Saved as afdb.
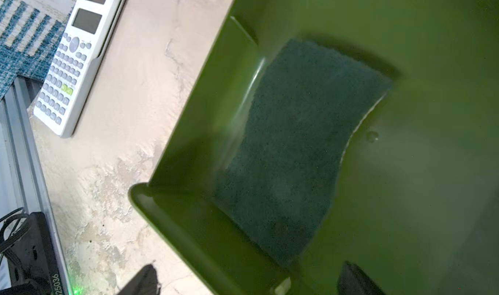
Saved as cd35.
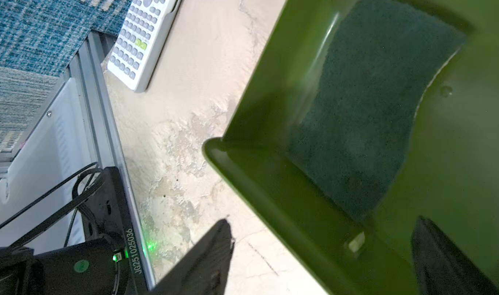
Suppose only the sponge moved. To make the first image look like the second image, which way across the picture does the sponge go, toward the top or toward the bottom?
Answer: Toward the top
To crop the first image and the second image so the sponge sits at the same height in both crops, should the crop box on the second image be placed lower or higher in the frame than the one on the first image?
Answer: Higher
